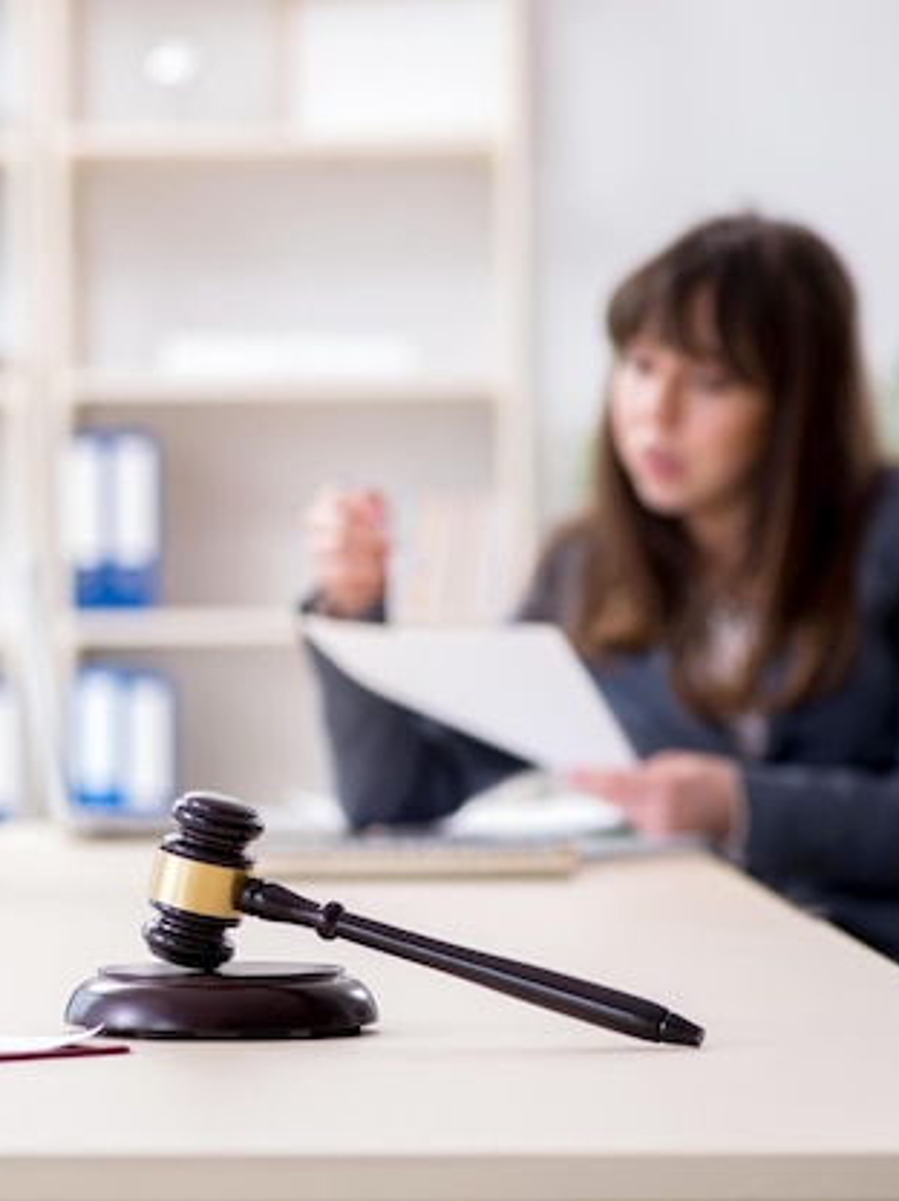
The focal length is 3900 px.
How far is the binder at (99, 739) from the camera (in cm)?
605.2
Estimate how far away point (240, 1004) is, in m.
1.829
